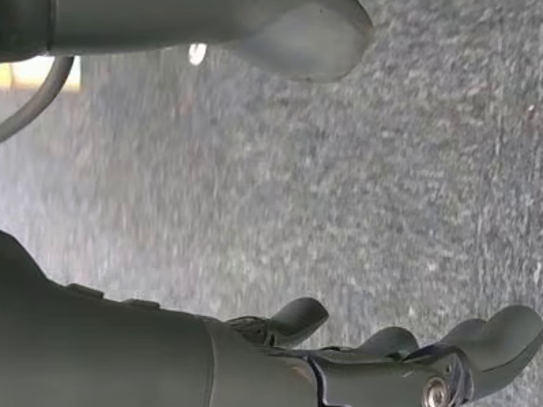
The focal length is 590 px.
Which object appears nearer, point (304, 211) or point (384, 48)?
point (384, 48)

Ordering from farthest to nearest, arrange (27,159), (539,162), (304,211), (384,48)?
(27,159) → (304,211) → (384,48) → (539,162)

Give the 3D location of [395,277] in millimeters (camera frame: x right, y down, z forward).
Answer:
(162, 96, 747)

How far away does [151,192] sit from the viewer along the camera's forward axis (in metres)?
1.22

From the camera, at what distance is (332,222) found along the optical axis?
0.83 metres

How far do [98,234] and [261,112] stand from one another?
661 millimetres

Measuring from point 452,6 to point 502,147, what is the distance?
0.17 meters

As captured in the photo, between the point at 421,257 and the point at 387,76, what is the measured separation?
230 mm

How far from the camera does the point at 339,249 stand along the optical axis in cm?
82.5

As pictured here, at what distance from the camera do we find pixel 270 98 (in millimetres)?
912

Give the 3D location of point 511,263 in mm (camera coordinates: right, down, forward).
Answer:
(265, 65, 614)

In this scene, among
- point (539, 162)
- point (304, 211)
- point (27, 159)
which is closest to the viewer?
point (539, 162)

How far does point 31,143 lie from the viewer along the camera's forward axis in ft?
5.53

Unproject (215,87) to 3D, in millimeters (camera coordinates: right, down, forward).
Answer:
(-85, -188, 1015)

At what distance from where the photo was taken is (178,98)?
1.11 meters

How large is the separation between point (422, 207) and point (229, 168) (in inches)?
15.78

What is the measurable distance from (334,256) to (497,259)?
26.4cm

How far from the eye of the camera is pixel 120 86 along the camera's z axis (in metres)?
1.27

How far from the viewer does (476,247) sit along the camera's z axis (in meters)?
0.65

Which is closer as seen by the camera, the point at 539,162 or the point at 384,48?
the point at 539,162

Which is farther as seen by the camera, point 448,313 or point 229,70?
point 229,70

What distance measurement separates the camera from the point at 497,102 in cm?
61.3

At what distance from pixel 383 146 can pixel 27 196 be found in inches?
50.73
